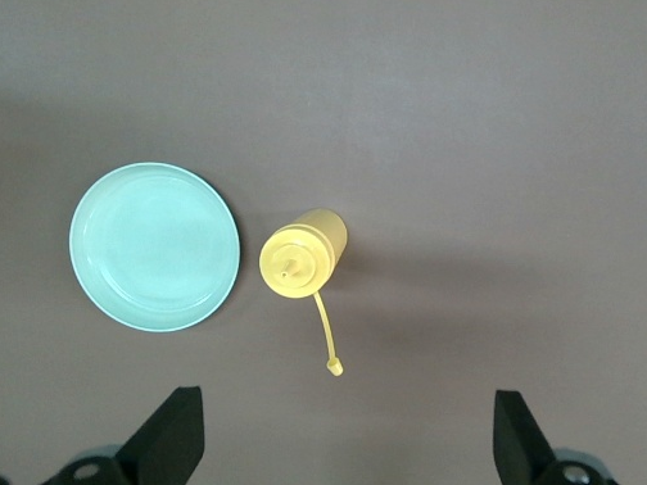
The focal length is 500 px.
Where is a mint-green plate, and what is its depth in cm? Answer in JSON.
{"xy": [153, 238], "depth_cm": 58.6}
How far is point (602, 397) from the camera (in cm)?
60.9
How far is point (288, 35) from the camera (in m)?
0.565
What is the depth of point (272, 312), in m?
0.602
